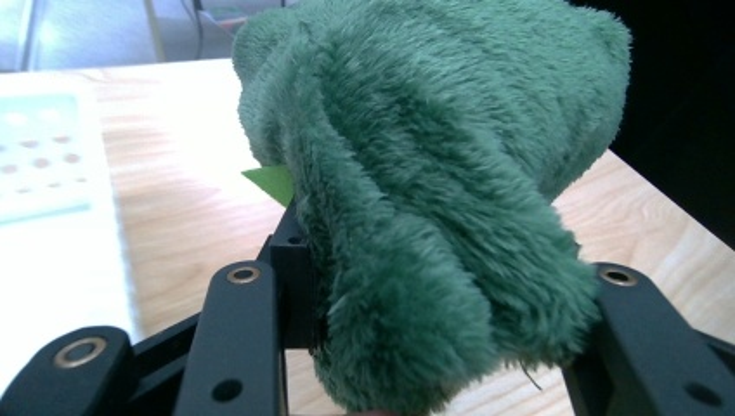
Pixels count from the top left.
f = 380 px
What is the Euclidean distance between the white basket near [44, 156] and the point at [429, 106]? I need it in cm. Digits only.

24.6

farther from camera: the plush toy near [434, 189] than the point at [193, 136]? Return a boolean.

false

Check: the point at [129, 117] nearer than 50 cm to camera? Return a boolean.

true

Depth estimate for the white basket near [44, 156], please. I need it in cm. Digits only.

21.4

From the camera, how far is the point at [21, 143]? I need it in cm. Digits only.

20.6

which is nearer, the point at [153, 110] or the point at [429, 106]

point at [429, 106]

